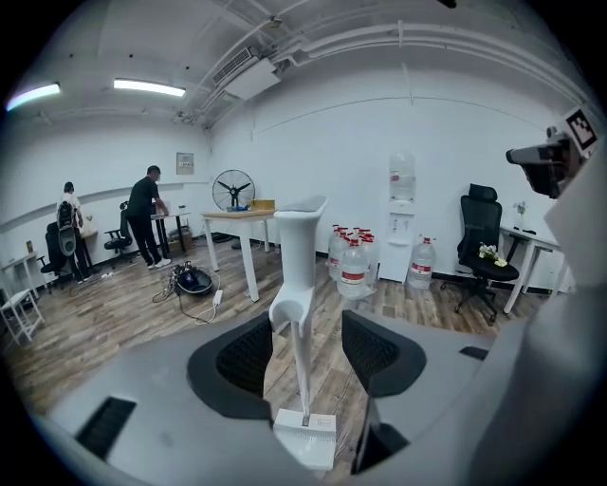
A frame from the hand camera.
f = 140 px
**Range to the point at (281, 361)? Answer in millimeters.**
649 millimeters

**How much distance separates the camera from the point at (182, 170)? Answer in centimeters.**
254.4 centimeters

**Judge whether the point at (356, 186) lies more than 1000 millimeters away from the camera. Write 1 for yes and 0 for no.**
1

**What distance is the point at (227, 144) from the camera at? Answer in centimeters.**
261.6 centimeters

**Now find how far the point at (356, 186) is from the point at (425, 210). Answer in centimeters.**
83.5 centimeters

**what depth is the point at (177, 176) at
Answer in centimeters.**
248.6 centimeters

